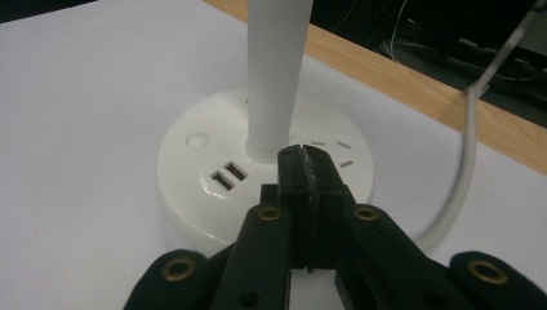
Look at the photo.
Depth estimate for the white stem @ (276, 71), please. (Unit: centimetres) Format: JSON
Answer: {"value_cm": 10.6}
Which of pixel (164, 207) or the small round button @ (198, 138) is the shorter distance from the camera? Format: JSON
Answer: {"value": "pixel (164, 207)"}
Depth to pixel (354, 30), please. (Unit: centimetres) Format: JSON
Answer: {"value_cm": 129.1}
